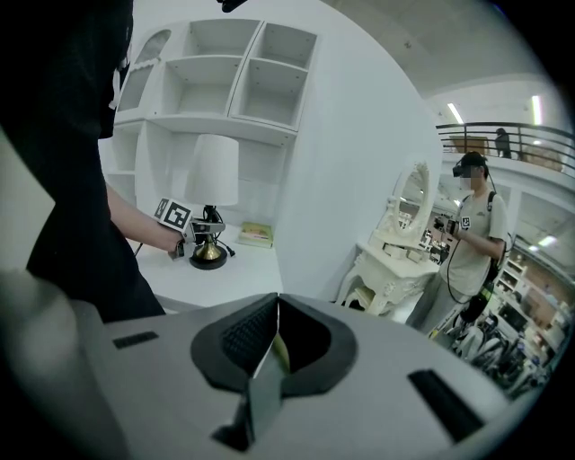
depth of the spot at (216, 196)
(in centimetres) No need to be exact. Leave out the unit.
30
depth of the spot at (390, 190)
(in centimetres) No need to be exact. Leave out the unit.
89
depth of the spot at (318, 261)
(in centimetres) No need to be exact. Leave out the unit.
101
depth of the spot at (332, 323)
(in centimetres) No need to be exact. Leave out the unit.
6
